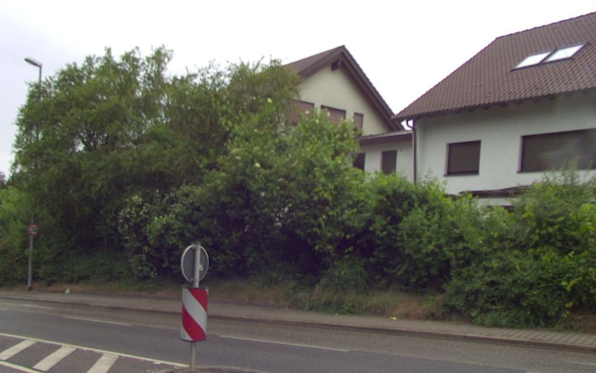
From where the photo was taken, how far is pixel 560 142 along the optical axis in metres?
22.3

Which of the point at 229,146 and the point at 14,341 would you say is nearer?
the point at 14,341

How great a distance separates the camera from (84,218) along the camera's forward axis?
23357mm

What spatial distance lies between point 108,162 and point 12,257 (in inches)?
381

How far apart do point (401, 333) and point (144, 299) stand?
1110 cm

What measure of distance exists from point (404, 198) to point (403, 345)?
241 inches

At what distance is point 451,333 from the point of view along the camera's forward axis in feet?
40.6

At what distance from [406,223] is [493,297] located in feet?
8.99

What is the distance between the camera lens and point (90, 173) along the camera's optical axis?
70.8 ft

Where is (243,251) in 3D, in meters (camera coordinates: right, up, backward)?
(-1.96, -2.20, -20.25)

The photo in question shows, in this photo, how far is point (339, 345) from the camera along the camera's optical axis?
34.9 ft

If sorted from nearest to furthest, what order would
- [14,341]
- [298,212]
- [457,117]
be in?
[14,341], [298,212], [457,117]

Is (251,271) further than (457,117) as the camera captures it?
No

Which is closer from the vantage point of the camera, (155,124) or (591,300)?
(591,300)

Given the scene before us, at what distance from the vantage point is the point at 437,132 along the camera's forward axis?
2633cm

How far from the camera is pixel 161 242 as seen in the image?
65.3 ft

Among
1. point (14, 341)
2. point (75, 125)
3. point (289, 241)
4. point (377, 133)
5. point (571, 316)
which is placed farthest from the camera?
point (377, 133)

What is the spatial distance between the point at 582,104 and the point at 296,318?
13307 mm

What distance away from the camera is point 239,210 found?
58.1 feet

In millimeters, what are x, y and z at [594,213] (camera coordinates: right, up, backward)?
(6428, -614, -13432)

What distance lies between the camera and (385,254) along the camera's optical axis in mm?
16150

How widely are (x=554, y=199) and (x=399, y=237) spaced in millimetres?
3841

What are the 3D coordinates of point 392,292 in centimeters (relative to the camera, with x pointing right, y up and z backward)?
(257, -281, -1604)
